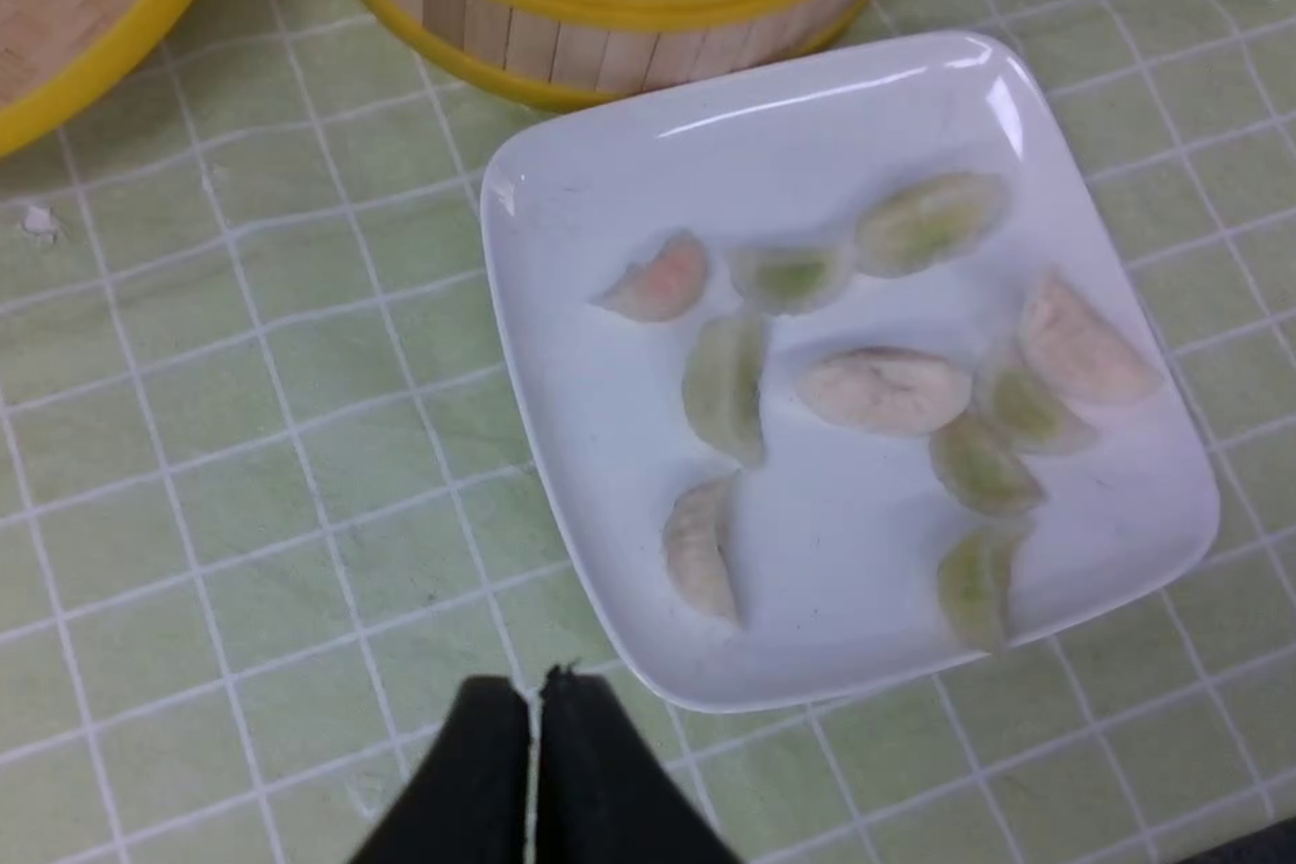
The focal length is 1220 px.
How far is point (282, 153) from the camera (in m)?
0.479
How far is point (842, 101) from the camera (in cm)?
48.9
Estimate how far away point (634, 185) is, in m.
0.476
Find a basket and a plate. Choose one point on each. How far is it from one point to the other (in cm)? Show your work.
Basket: at (569, 31), depth ≈ 44.4 cm
Plate: at (751, 154), depth ≈ 48.4 cm
Gap in the image plane ≈ 8.1 cm
Depth gap = 48.4 − 44.4 = 4.0 cm
Straight-line distance = √(gap in the image plane² + depth gap²) = √(8.1² + 4.0²) = 9.0 cm
